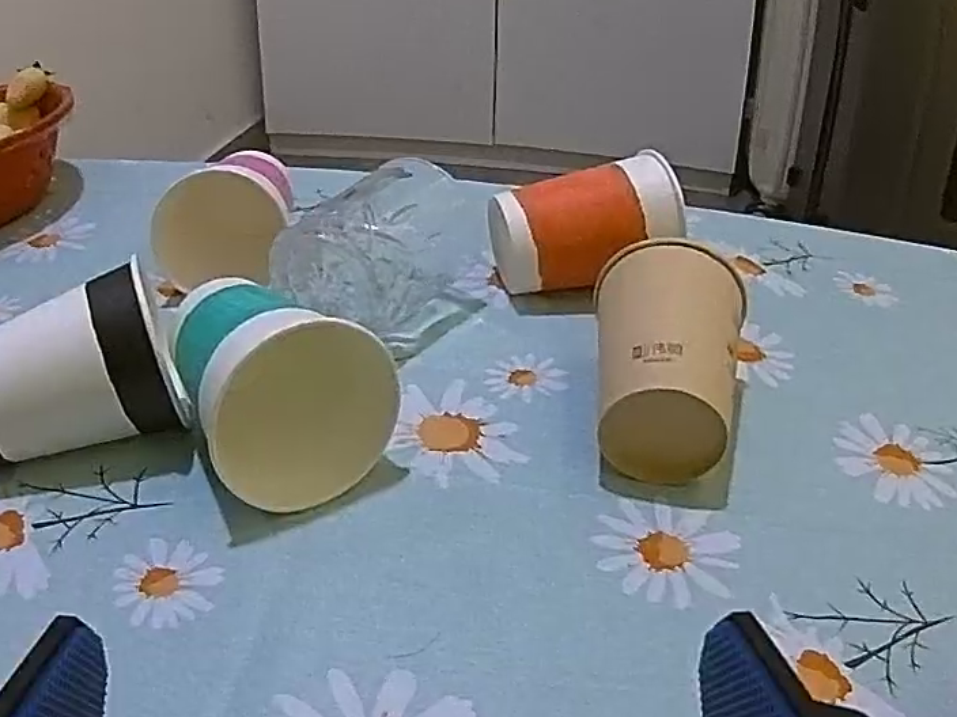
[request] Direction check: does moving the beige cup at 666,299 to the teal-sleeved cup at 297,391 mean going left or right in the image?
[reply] left
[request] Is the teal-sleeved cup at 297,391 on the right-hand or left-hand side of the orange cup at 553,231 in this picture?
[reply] left
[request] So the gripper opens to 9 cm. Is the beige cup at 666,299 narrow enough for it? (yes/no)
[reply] yes
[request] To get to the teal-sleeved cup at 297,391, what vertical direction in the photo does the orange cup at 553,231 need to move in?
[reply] down
